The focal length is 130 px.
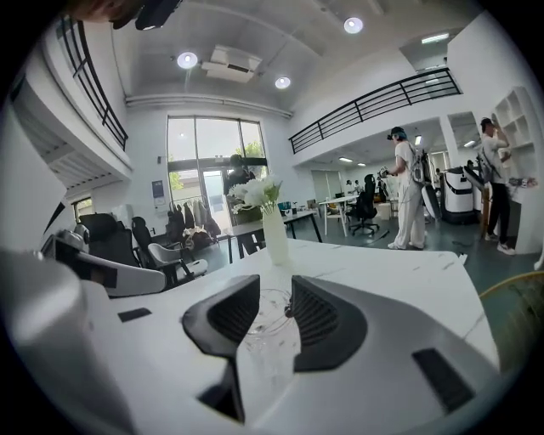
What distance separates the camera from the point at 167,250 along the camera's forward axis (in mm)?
1123

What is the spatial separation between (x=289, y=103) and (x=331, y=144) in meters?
2.991

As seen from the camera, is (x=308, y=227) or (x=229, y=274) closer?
(x=229, y=274)

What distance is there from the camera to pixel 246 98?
3.822 meters

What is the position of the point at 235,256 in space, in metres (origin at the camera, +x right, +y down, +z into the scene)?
(-0.796, 0.824, 2.418)

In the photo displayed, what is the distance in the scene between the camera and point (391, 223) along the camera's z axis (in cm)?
229.6

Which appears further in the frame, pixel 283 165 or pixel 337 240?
pixel 283 165

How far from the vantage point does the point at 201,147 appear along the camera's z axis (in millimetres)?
3456

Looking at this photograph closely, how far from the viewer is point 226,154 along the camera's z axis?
3970 millimetres

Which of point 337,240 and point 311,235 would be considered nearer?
point 337,240

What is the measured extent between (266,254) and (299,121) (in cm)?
574.7

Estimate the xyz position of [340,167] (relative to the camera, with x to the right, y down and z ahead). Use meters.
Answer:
(3.502, -2.522, 6.236)

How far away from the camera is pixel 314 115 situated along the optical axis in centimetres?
388.6

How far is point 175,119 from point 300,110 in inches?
180.50

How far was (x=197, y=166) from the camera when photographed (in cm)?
340.8

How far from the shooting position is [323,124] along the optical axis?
3.748 m

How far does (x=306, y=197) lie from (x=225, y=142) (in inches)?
155.12
